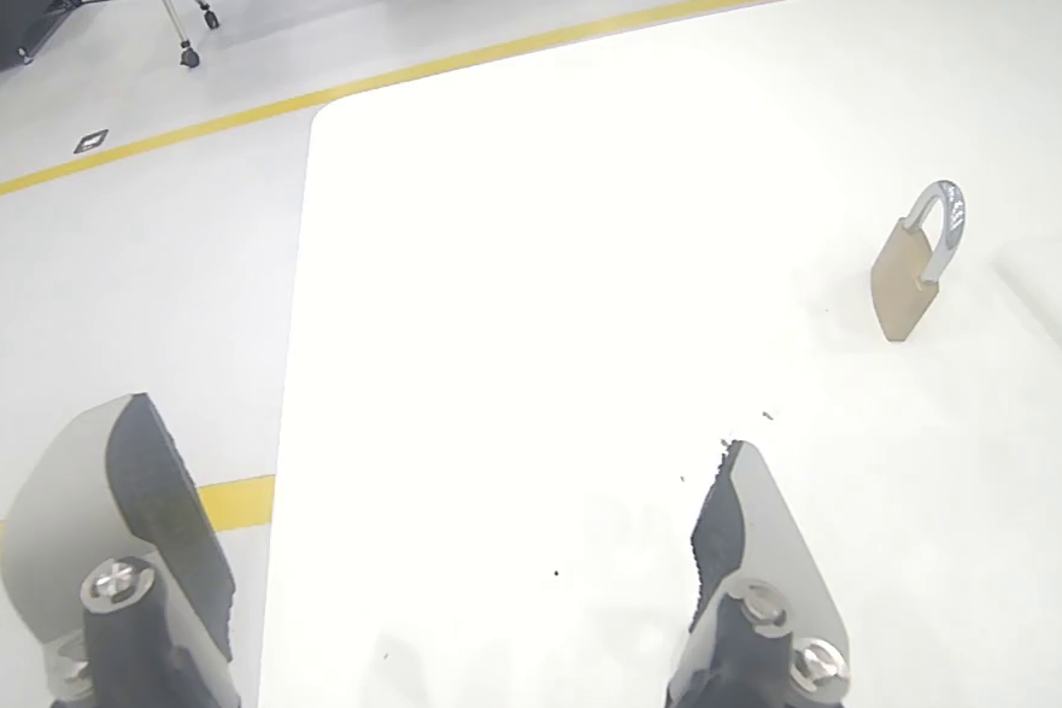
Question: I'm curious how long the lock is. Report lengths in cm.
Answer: roughly 6 cm

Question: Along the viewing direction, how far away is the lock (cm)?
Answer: roughly 24 cm

